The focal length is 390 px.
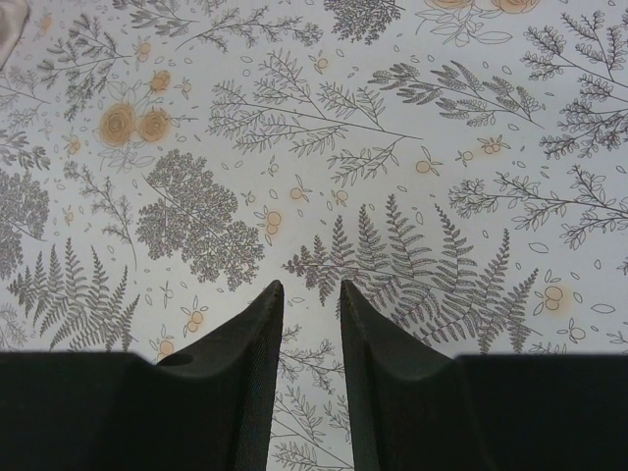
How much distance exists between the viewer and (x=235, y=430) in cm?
6.2

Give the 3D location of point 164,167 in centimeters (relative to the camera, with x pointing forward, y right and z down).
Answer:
(31.5, -12.3, -5.9)

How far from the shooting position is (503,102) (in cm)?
23.5

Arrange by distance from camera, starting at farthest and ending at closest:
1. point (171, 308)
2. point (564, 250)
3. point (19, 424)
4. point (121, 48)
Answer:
point (121, 48)
point (171, 308)
point (564, 250)
point (19, 424)

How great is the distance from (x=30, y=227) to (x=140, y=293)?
14.7 centimetres

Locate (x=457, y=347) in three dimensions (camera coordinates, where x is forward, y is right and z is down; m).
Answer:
(0.230, 0.086, 0.065)

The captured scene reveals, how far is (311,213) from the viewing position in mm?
269

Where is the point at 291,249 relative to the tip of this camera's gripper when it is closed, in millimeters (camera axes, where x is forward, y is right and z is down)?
(122, -14, -12)

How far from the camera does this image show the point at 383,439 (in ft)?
0.20

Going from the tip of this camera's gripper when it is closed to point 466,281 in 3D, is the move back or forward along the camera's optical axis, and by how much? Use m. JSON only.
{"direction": "forward", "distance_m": 0.083}

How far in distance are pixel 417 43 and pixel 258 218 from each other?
162mm

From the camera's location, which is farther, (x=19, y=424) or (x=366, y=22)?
(x=366, y=22)

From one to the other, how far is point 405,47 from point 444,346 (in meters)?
0.20

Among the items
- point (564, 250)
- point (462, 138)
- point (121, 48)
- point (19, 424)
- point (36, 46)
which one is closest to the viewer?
point (19, 424)

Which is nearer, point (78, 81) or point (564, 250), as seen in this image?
point (564, 250)

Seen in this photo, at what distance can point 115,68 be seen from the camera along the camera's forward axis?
0.34m

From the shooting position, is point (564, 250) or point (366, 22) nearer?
point (564, 250)

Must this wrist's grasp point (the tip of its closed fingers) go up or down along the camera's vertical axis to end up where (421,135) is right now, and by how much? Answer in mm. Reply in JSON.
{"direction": "up", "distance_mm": 86}

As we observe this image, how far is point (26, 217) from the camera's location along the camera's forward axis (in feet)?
1.19

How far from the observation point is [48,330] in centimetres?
33.9

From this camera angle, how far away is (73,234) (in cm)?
34.1

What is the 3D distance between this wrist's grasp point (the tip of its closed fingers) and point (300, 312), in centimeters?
11.9

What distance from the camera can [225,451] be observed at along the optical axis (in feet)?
0.21

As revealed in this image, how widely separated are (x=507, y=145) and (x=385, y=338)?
192mm

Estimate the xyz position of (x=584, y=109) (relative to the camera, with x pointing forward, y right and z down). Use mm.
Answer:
(220, 156, -75)

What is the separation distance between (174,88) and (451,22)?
0.22m

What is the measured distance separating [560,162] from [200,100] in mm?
260
